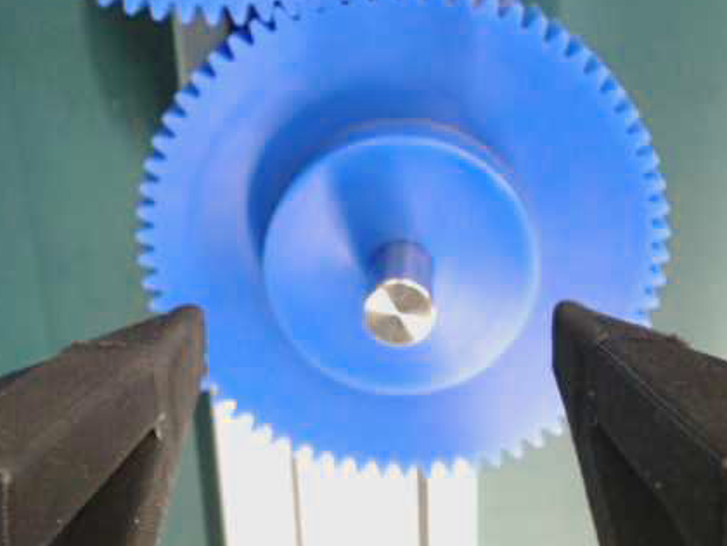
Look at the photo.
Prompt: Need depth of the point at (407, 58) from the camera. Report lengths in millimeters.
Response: approx. 194 mm

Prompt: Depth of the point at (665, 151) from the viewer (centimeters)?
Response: approx. 25.5 cm

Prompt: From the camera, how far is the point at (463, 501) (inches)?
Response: approx. 10.5 in

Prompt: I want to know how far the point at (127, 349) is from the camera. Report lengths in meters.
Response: approx. 0.139 m

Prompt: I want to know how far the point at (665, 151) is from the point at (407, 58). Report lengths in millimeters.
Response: approx. 88 mm

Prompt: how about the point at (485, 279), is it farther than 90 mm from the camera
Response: yes

